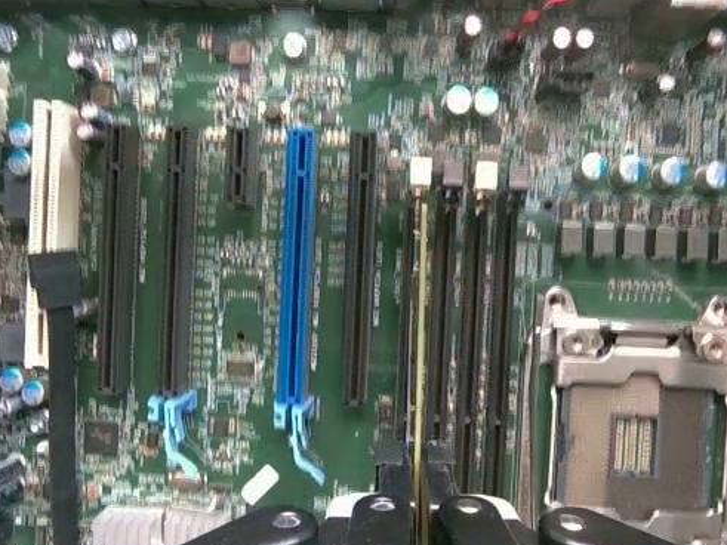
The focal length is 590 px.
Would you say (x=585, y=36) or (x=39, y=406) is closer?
(x=585, y=36)

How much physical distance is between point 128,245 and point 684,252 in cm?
18.7

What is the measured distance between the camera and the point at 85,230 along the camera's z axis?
0.664 feet

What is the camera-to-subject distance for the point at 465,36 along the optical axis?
18.7 centimetres

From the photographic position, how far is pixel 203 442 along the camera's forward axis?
20.5 centimetres

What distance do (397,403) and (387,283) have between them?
0.135 feet

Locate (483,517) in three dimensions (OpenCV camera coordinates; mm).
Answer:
(23, 46, 111)

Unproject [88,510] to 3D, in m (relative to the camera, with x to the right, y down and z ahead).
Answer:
(-0.097, 0.083, 0.207)

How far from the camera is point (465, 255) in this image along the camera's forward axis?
19.8 cm

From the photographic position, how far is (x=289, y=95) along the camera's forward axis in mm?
199

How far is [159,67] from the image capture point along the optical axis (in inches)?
7.86

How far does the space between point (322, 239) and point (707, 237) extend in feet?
0.423

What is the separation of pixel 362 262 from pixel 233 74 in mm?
79

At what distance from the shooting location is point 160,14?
0.652ft

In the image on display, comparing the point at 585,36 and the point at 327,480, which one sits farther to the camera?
the point at 327,480

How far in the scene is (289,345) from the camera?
192 mm

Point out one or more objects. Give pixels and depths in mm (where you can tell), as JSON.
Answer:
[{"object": "empty CPU socket", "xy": [634, 433], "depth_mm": 197}, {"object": "ram", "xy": [418, 335]}]
